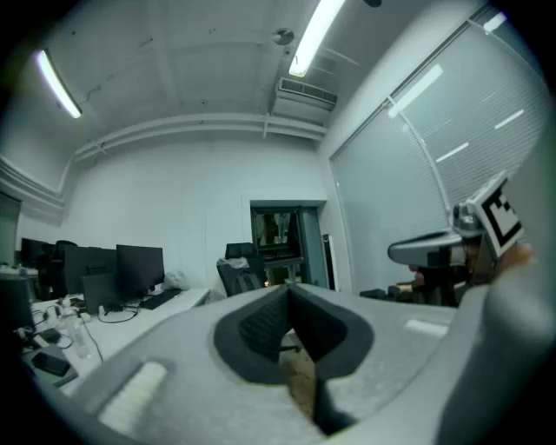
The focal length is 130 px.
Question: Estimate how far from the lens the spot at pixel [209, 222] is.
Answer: 1.46 m.

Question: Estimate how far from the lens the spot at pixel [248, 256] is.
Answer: 1.36 m.

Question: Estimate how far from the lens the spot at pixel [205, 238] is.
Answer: 1.41 m.

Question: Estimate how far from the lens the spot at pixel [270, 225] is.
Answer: 2.16 m.

